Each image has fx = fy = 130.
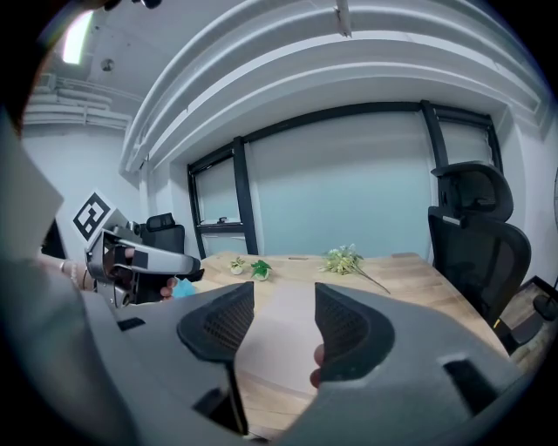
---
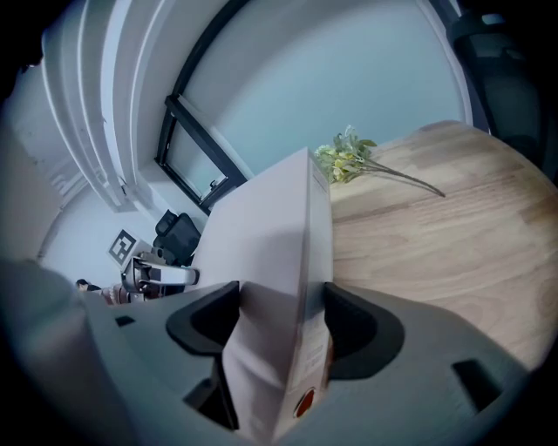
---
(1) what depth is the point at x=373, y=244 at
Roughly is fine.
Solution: 164mm
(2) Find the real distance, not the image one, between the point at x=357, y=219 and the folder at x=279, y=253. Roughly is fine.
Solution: 181mm
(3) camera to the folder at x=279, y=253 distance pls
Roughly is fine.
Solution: 92mm
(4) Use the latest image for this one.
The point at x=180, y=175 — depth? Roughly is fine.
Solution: 1375mm
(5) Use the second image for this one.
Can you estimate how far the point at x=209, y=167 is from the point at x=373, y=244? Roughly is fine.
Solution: 1403mm
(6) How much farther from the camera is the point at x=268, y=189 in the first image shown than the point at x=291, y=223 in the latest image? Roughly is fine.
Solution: 1094mm
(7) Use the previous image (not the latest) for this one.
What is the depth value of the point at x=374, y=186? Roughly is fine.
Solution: 834mm
